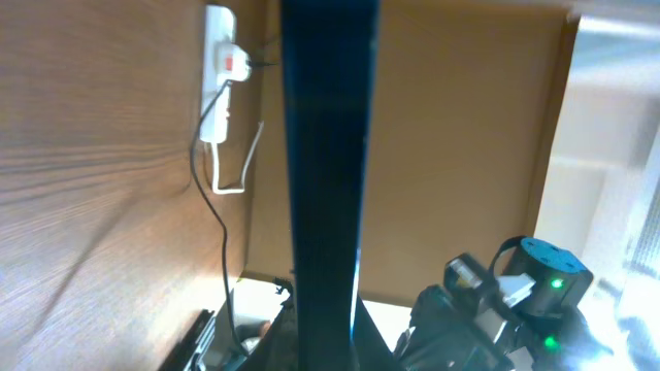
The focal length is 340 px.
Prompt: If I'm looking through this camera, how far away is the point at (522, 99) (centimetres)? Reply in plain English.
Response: The distance between the lens and the point at (522, 99) is 88.5 cm.

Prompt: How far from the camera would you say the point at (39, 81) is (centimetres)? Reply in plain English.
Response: The camera is separated from the point at (39, 81) by 23.7 cm.

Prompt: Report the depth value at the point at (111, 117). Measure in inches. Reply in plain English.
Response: The distance from the camera to the point at (111, 117) is 12.5 in.

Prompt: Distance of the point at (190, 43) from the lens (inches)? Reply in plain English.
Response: Looking through the camera, the point at (190, 43) is about 18.1 in away.

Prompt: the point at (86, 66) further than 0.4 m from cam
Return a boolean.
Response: False

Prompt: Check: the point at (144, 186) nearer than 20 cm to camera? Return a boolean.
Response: False

